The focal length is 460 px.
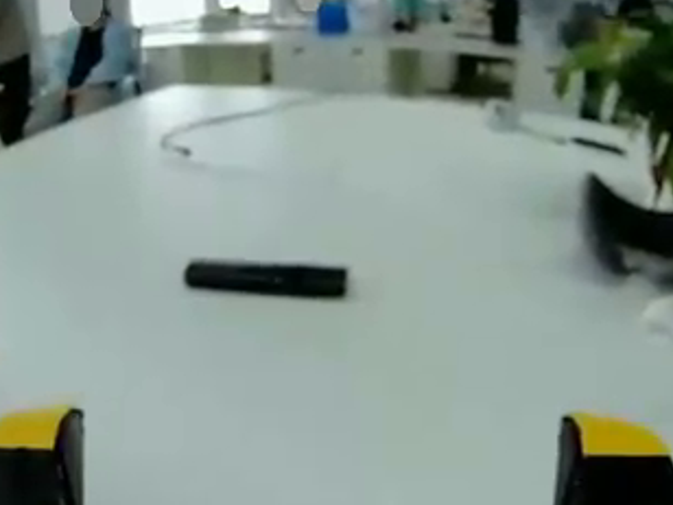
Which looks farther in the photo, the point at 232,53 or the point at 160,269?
the point at 232,53

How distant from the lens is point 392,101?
42.57 inches

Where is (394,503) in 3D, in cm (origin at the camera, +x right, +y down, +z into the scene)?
(3.3, 14.2, 23.1)

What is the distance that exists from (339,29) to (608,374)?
349.6 cm

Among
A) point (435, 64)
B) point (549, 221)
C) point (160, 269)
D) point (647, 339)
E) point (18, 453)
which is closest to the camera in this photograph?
point (18, 453)

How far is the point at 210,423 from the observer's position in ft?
0.916

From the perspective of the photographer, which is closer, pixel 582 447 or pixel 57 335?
pixel 582 447

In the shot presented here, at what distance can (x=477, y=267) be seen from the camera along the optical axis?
17.30 inches

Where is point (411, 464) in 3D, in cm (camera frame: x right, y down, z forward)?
(4.5, 12.8, 25.5)

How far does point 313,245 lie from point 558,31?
3.236 m

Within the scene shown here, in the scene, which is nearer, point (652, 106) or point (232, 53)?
point (652, 106)

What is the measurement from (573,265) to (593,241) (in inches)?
1.60

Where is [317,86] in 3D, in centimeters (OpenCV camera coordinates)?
(-11.7, -107.2, 285.8)

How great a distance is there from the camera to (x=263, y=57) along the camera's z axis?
3186mm

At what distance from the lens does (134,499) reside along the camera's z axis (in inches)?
8.73

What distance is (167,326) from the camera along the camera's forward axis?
14.23 inches

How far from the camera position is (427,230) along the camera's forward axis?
20.01 inches

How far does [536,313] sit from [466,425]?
14.2 centimetres

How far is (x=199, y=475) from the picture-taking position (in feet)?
0.799

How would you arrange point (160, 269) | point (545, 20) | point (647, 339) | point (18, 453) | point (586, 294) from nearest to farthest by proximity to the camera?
point (18, 453) < point (647, 339) < point (586, 294) < point (160, 269) < point (545, 20)

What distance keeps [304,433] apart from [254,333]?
10.7cm

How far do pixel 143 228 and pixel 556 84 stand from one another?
0.552 meters

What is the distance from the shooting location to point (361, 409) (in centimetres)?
29.4
